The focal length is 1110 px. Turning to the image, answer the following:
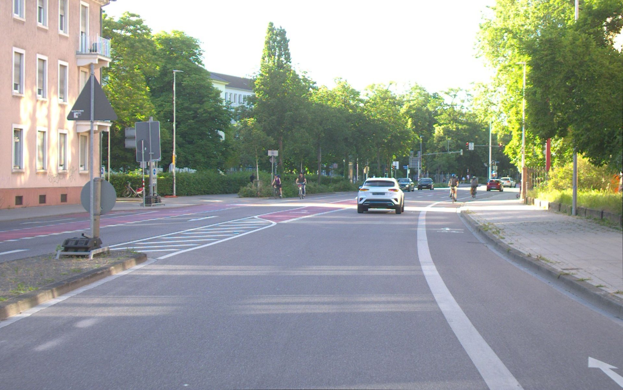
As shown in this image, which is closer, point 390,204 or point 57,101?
point 390,204

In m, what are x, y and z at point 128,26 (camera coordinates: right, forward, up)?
(-11.94, 73.10, 10.73)

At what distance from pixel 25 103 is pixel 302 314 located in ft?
131

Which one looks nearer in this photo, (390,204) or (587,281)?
(587,281)

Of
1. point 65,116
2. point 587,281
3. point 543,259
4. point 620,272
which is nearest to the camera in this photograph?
point 587,281

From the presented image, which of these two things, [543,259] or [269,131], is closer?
[543,259]

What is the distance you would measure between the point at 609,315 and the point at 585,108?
15.8 meters

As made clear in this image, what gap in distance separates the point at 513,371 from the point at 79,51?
49843 mm

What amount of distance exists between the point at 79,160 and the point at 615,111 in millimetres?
34439

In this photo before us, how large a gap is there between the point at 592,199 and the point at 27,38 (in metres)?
25.8

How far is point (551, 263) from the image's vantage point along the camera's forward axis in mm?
19599

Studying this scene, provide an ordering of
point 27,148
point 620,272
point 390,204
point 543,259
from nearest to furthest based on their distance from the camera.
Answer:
point 620,272
point 543,259
point 390,204
point 27,148

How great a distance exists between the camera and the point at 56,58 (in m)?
53.3

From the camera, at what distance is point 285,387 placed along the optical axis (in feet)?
26.4

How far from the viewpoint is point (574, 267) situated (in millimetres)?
18689

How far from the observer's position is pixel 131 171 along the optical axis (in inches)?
3004

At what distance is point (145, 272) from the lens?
16.4 metres

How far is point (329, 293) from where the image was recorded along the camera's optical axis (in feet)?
47.9

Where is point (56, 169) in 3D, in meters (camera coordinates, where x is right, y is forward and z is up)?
(-12.14, 53.47, 1.01)

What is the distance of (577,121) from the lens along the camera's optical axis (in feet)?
112

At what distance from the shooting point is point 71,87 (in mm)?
55346

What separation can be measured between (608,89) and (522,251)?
7254 mm

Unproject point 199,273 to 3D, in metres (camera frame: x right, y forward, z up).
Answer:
(-1.65, 16.70, -1.22)
